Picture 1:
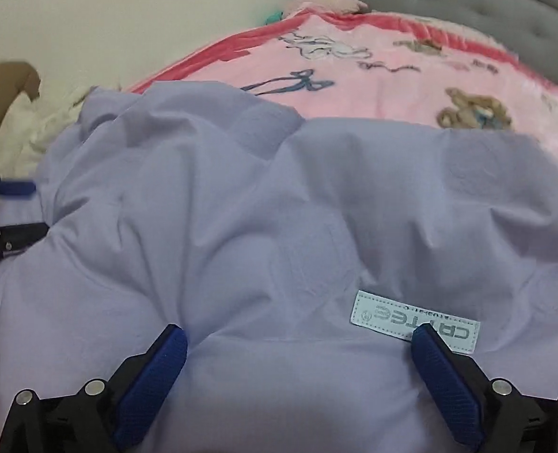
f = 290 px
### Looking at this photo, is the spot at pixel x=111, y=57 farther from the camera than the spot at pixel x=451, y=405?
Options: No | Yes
Yes

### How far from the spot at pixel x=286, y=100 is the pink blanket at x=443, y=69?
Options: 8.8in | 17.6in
17.6in

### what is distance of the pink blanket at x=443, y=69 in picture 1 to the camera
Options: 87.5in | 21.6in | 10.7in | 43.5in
21.6in

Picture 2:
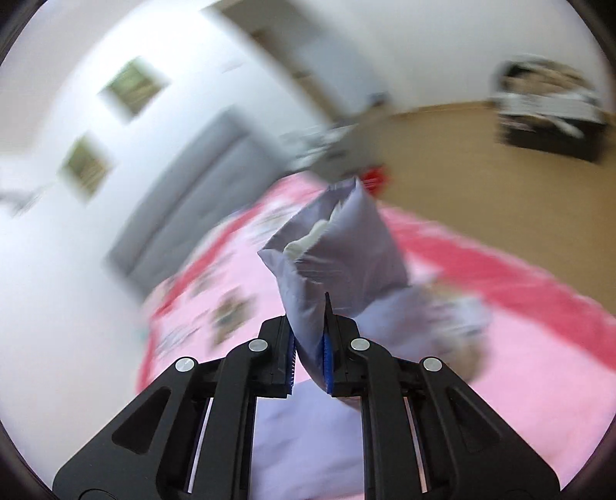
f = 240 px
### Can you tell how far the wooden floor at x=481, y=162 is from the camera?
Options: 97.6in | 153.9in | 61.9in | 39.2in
39.2in

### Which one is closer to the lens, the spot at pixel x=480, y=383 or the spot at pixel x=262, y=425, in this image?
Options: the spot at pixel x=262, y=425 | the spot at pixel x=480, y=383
the spot at pixel x=480, y=383

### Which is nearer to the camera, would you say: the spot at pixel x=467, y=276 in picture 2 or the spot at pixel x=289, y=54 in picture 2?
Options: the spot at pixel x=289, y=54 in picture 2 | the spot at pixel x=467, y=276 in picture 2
the spot at pixel x=467, y=276 in picture 2

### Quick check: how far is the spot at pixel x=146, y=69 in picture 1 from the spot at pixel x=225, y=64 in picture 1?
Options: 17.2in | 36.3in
17.2in

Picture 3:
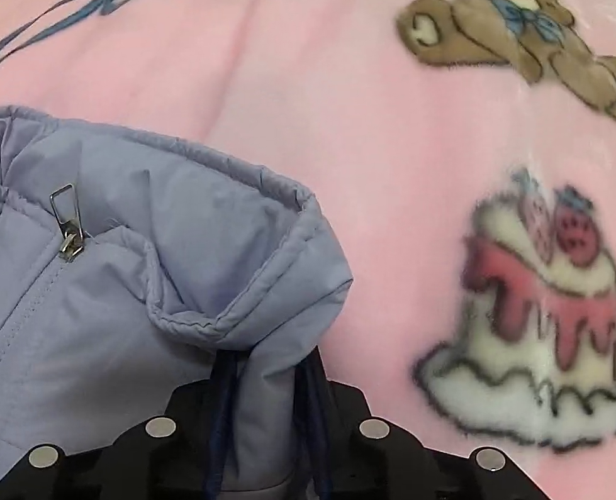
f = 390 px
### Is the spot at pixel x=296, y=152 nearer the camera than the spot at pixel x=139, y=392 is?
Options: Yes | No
No

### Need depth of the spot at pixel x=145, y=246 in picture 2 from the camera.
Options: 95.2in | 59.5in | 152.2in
59.5in

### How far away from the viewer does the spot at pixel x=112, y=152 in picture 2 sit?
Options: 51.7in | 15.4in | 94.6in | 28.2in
51.7in

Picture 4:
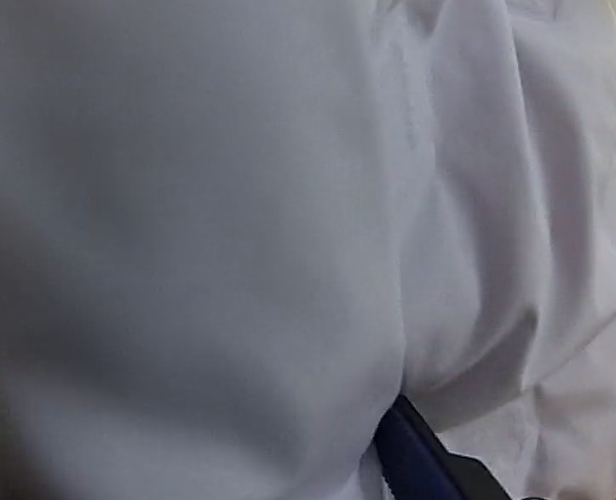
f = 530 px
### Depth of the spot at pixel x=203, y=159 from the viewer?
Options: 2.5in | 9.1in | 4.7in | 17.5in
2.5in

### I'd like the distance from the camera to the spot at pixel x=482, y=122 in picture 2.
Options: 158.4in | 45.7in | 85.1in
45.7in

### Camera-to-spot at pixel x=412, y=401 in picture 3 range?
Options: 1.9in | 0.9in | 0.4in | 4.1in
4.1in

